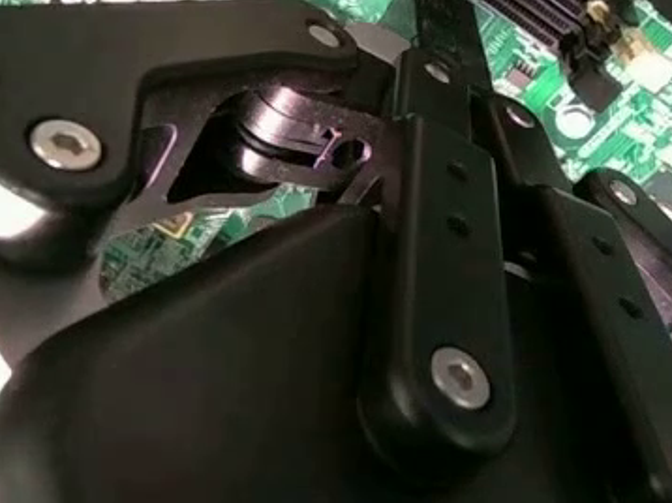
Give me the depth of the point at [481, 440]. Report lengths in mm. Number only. 67
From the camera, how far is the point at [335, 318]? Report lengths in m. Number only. 0.08
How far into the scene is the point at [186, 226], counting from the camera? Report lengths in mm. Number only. 212
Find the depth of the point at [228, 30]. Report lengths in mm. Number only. 106
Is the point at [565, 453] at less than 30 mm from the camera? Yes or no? no
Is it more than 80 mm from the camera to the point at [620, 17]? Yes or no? yes
